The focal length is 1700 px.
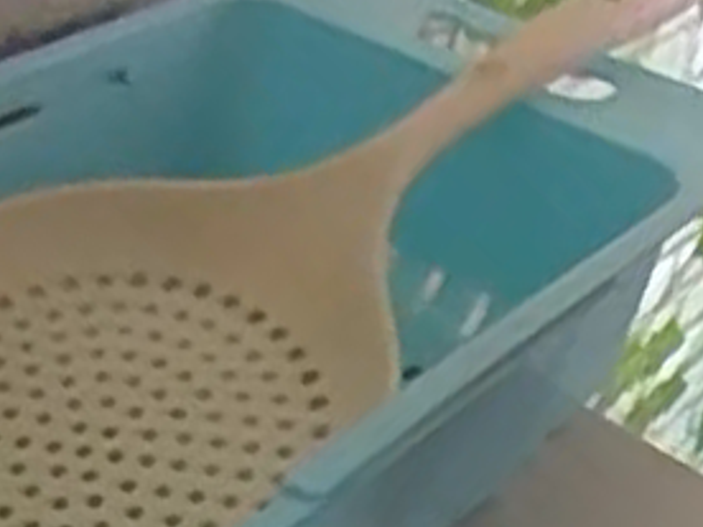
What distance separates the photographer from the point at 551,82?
502 mm

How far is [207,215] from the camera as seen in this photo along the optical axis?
0.48m

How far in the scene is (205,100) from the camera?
548mm

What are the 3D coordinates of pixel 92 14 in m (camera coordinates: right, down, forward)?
(-0.080, -0.077, 0.525)

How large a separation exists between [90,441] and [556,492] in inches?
6.00

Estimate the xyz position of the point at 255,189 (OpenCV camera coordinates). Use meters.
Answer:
(-0.027, -0.021, 0.478)

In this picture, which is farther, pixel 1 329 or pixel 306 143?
pixel 306 143

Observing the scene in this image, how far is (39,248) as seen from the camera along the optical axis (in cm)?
47.2

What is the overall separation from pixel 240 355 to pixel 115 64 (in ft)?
0.37

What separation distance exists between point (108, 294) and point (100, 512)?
0.07 metres

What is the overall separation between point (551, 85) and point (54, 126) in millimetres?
148

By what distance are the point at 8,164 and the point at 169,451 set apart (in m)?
0.11

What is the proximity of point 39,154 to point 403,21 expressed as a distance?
0.21 metres

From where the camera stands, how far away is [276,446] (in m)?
0.43

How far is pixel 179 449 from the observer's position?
16.93 inches

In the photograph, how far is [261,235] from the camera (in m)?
0.47

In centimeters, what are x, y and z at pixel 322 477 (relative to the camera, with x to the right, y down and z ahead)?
(-0.6, 4.3, 34.0)

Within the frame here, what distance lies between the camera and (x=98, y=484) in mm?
424

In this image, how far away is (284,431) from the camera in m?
0.43
